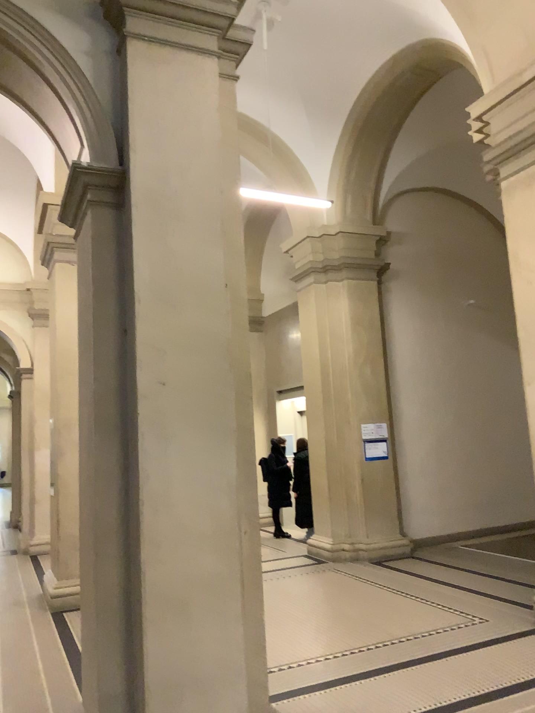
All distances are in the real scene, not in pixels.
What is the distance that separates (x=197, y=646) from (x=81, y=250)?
2.25m

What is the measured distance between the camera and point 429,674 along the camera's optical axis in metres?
4.05

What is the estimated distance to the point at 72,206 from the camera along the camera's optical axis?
346 centimetres

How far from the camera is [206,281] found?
325 cm

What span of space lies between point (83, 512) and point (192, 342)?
3.44 feet

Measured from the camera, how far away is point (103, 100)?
11.0 ft

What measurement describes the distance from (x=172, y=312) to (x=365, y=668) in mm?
2912

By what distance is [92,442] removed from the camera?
3.15 metres

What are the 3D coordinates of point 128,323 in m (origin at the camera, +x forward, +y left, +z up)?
(3.09, 0.72, 0.13)

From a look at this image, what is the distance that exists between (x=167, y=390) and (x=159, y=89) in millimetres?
1672

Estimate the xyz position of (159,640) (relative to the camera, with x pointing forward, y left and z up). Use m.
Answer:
(2.85, 0.52, -1.41)

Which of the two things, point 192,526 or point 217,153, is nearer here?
point 192,526

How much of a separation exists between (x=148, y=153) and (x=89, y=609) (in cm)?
241

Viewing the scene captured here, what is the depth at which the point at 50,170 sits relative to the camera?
3.83 meters

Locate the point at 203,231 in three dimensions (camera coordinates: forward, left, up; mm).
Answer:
(3281, 348, 652)

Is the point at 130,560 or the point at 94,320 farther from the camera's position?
the point at 94,320

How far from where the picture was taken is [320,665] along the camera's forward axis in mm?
4250

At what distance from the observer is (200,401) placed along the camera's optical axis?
312cm

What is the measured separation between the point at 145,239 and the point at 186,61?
112 cm

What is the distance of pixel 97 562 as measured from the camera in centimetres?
300
